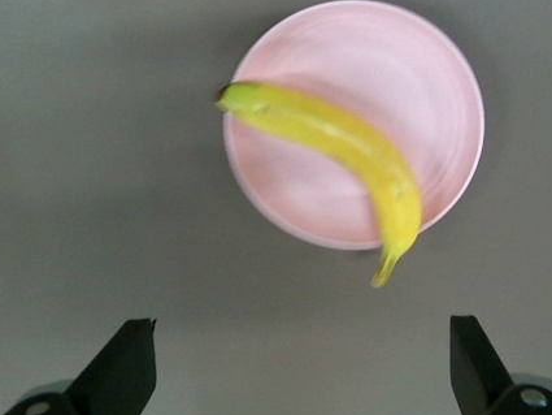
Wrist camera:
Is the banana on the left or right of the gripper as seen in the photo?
left
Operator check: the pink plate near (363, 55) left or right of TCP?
right
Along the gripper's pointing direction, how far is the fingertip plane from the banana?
20.8 centimeters
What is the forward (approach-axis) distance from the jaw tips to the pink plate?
23.3 centimeters
